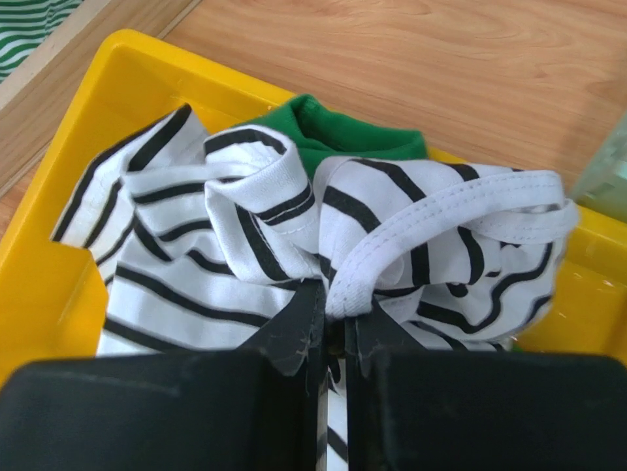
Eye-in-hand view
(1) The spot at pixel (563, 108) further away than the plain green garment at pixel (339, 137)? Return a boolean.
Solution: True
